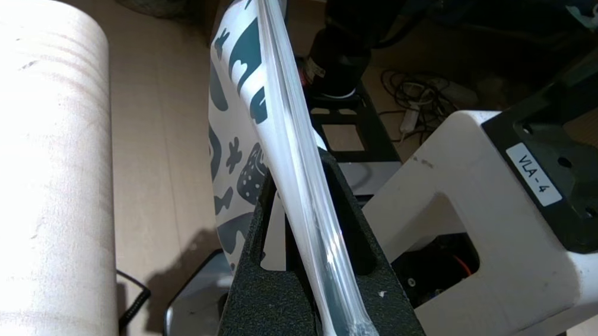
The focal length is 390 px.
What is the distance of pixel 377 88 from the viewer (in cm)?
172.0

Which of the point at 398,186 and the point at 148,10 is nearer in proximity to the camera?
the point at 398,186

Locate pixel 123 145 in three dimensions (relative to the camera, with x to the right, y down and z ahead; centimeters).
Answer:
(-52.5, -6.6, 110.5)

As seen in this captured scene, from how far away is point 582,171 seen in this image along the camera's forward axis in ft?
0.756

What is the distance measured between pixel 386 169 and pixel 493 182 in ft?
0.929

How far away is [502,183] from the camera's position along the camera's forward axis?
0.805ft

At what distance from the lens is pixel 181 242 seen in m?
1.003

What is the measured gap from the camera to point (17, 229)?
0.157 m

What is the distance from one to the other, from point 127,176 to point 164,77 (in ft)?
1.435

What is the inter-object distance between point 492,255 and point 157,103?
1.189 metres

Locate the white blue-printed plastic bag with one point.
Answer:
[244,120]

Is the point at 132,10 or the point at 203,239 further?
the point at 132,10

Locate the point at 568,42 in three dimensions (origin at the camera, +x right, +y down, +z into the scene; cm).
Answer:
(118.9, -55.6, 180.1)

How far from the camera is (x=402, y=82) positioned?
1.799 metres

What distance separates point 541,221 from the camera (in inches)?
8.86

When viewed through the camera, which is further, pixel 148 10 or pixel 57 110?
pixel 148 10

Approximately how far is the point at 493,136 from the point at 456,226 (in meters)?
0.106

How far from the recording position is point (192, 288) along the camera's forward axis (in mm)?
687
